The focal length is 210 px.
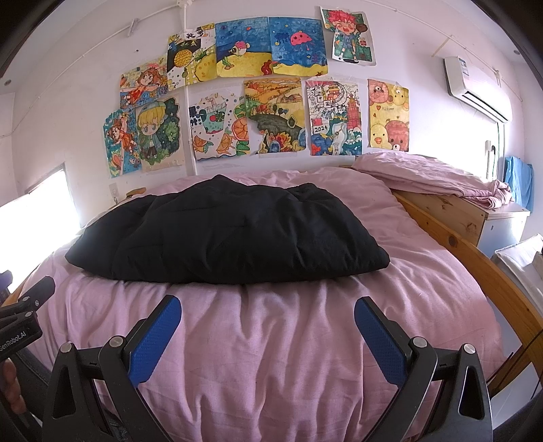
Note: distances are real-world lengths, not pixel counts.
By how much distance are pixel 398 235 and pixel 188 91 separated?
3.224 feet

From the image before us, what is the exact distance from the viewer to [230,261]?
24.0cm

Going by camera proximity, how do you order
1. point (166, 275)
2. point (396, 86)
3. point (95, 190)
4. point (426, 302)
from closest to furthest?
point (426, 302) < point (166, 275) < point (396, 86) < point (95, 190)

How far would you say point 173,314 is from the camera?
0.102 m

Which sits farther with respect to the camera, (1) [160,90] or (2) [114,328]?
(1) [160,90]

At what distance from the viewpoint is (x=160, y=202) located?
0.355 m

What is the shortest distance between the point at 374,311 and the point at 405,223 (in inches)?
15.80

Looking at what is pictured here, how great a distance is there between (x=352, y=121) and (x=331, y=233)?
2.722 ft

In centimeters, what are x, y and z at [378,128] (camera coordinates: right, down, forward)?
(53.5, -52.6, 81.1)

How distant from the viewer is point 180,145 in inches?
33.49

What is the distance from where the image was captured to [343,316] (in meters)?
0.208

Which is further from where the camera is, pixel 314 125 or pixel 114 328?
pixel 314 125

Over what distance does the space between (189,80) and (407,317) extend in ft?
3.480

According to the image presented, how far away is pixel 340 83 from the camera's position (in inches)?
28.25

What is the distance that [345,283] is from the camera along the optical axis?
251 millimetres

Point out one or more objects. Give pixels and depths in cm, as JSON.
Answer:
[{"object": "folded pink sheet", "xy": [431, 177], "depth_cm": 41.7}]

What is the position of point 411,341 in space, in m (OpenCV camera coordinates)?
(0.058, 0.043, 0.061)

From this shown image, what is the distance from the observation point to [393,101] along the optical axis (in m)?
0.731
